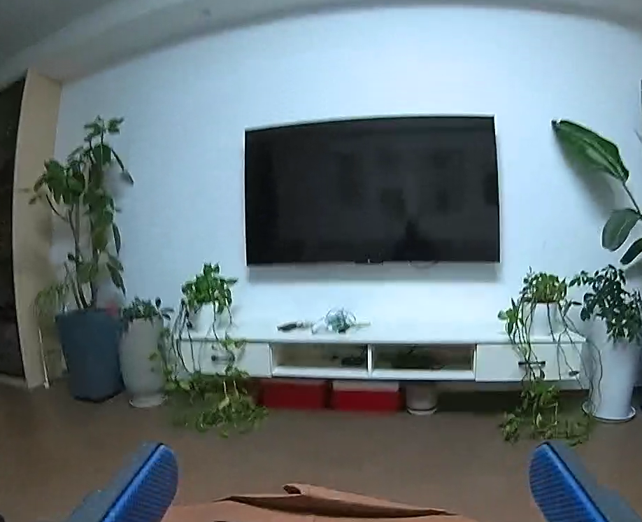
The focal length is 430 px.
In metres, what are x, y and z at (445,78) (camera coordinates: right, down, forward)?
(0.635, -0.990, 2.078)

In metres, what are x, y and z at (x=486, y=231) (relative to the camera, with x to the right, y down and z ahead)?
(0.810, -0.162, 2.010)

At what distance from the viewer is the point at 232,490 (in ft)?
4.368

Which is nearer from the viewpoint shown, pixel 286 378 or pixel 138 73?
pixel 286 378

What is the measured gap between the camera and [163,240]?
239.9 centimetres

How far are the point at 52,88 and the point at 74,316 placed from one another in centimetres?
177.1

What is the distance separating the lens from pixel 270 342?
2018mm

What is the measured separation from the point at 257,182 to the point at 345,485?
156.1cm

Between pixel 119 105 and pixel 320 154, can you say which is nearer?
pixel 320 154

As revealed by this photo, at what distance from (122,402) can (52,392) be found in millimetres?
639

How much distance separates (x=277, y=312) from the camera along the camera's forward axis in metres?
2.263

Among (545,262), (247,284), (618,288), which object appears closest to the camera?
(618,288)

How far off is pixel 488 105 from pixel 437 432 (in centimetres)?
164.9

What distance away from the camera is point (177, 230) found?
238.0cm

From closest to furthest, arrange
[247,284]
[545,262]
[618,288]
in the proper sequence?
[618,288]
[545,262]
[247,284]

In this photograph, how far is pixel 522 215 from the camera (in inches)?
78.10

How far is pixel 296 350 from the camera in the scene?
215.1cm

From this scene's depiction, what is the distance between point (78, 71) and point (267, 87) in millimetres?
1569

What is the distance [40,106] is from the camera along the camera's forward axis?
2469 mm

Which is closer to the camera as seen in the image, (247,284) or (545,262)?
(545,262)

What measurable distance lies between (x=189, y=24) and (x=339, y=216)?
158.6 centimetres

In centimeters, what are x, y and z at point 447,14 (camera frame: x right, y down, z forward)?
(67.5, -142.5, 207.0)

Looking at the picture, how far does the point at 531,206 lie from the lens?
197.4 centimetres
